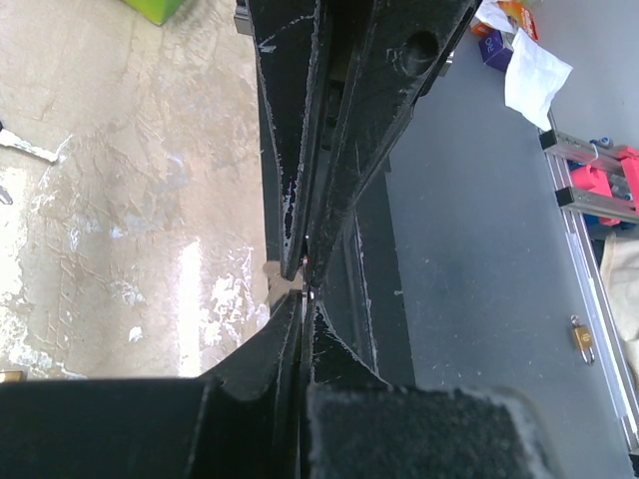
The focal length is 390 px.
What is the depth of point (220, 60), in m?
0.391
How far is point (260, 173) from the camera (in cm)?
37.9
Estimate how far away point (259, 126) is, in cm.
39.5
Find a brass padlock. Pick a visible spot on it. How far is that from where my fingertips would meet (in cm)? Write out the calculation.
Where the fingertips would meet: at (304, 307), depth ≈ 14.8 cm
Brass padlock: at (582, 334), depth ≈ 59.4 cm
Forward = object depth − fingertip depth = 59.4 − 14.8 = 44.6 cm
Right of the fingertips ≈ 40.4 cm
Down from the fingertips ≈ 11.8 cm
Total distance = √(forward² + right² + down²) = √(44.6² + 40.4² + 11.8²) = 61.3 cm
